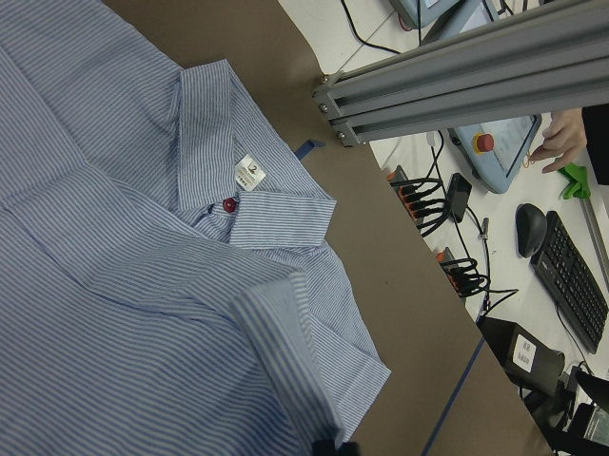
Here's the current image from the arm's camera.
deeper of the spot at (373, 179) and the spot at (224, 292) ... the spot at (373, 179)
the spot at (401, 230) depth from viewpoint ... 20.2 inches
true distance the spot at (107, 411) to the spot at (373, 179) ... 13.4 inches
depth at the spot at (532, 367) ... 32.0 inches
the spot at (68, 299) camera distance ... 11.5 inches
viewer distance to the spot at (501, 38) ... 11.0 inches
